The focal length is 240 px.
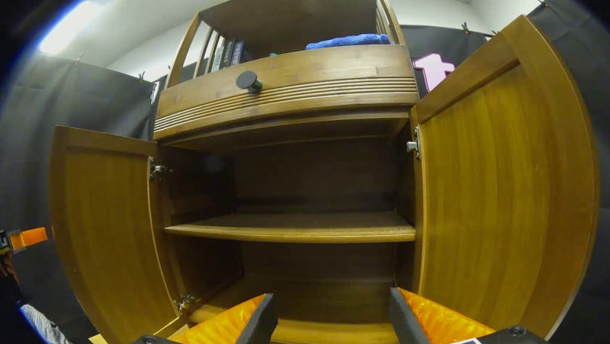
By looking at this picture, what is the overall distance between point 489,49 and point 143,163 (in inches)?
23.46

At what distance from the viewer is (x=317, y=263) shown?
759 mm

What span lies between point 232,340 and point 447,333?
0.337ft

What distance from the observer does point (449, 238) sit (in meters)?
0.220

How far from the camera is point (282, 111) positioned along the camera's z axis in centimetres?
39.0

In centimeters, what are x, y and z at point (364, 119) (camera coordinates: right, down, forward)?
(9.8, -10.2, 37.7)

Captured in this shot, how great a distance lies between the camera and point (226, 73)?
0.438m

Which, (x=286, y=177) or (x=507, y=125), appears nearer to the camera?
(x=507, y=125)

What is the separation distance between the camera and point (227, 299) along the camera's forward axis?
0.589 meters

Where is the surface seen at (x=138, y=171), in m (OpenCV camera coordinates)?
(-0.369, -0.014, 0.417)

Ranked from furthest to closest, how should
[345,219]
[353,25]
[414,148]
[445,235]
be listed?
1. [353,25]
2. [345,219]
3. [414,148]
4. [445,235]

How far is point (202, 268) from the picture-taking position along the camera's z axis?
58.1cm

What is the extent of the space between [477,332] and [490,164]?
14.1cm

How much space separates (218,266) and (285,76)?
0.650 m

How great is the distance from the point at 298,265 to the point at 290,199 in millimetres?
274

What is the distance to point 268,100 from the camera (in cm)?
40.1

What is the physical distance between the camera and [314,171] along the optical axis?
0.774m

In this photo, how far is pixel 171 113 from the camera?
0.459m

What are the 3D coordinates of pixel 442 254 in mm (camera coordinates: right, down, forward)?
(170, 112, 234)

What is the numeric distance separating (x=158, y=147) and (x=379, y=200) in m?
0.663

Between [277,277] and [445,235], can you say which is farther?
[277,277]

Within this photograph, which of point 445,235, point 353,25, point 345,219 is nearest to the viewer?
point 445,235

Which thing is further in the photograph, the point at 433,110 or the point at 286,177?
the point at 286,177
